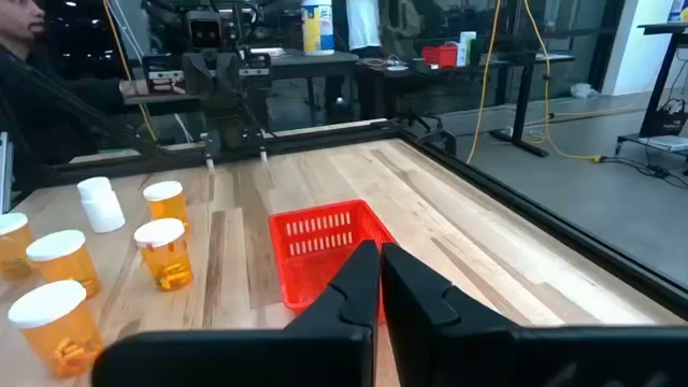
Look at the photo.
**you're the gripper. is the white cap at [62, 242] less than 51 centimetres from your fingertips?**
Yep.

**Measured only along the gripper's pointing direction, how far away from the fingertips is the slotted red basket at [318, 234], in centimeters?**
Around 26.8 centimetres.

**How far to the left or right of where the gripper is pointing is the slotted red basket at [318, 234], in centimeters?**
4.8 centimetres to the left.

